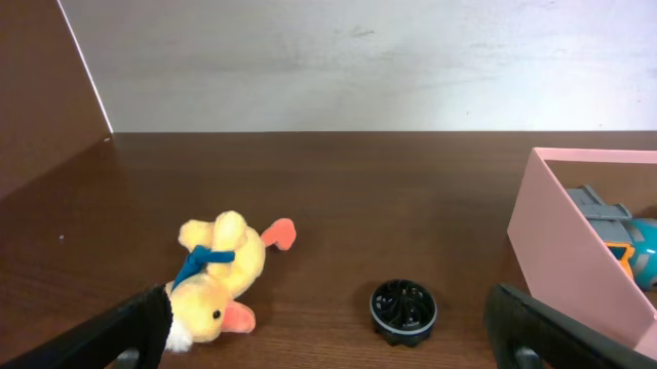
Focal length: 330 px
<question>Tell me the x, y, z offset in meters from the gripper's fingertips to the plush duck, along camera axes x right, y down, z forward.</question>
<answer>[-0.083, 0.026, 0.166]</answer>
